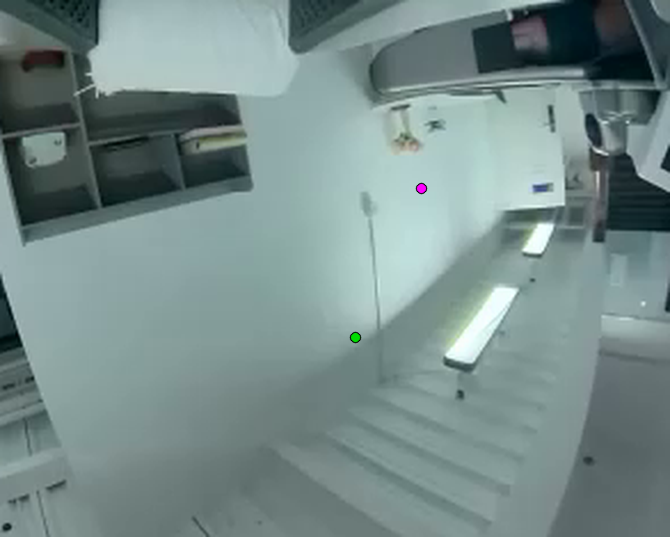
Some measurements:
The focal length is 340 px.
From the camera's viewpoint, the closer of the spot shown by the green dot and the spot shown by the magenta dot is the spot shown by the green dot.
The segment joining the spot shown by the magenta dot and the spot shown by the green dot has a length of 1.18 metres.
